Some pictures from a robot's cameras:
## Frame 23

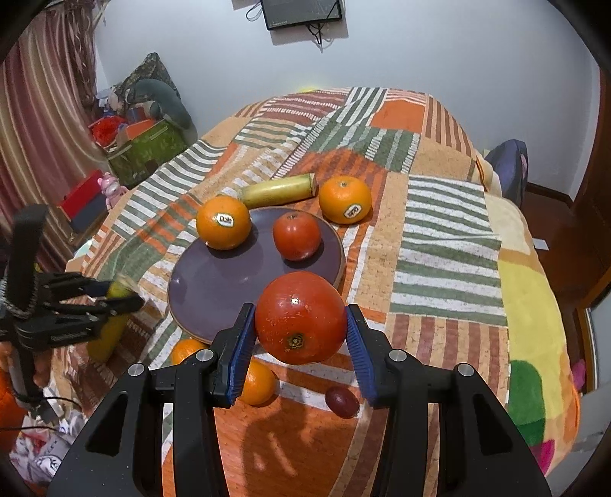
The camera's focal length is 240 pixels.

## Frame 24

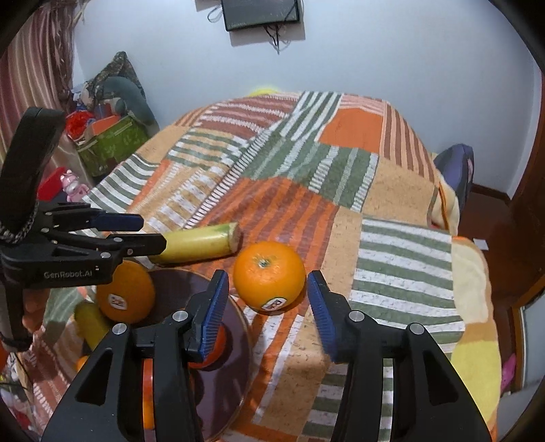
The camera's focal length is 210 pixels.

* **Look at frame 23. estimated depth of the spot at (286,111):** 50.3 centimeters
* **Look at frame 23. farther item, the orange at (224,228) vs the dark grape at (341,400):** the orange
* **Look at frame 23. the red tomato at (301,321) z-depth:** 9.5 centimeters
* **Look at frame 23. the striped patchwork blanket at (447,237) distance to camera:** 23.2 centimeters
